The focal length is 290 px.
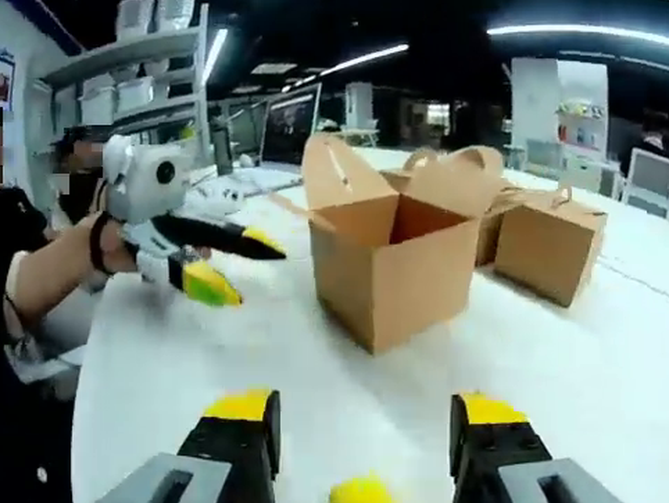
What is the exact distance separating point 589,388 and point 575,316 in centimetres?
9.0

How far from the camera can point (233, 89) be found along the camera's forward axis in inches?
207.89

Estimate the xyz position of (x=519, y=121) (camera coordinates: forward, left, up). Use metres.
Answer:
(4.051, -3.211, 2.352)

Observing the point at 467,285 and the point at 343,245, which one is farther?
the point at 467,285

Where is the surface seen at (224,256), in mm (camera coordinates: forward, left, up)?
(363, 144, -6)

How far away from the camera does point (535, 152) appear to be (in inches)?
96.02

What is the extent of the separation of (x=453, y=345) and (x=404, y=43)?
5113 millimetres

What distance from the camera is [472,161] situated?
0.764 feet

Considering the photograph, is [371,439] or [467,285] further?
[467,285]

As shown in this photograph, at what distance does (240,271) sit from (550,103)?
5451 millimetres

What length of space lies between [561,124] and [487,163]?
391.6cm

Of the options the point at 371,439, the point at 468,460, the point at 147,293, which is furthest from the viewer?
the point at 147,293

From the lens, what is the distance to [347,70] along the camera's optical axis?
16.686 feet

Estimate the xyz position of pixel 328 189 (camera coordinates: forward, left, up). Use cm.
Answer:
(23.6, 0.6, 5.1)

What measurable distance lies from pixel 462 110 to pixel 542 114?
4.747 ft

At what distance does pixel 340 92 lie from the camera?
17.785 ft

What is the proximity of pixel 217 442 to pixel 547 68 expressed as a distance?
5751 millimetres

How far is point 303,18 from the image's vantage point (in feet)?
9.98

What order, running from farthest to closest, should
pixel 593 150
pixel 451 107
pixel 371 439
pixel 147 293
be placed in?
pixel 451 107, pixel 593 150, pixel 147 293, pixel 371 439

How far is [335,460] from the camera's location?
12.4cm

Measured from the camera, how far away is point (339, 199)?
0.23m

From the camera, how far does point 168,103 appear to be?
1.64 m

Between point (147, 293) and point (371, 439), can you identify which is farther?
point (147, 293)
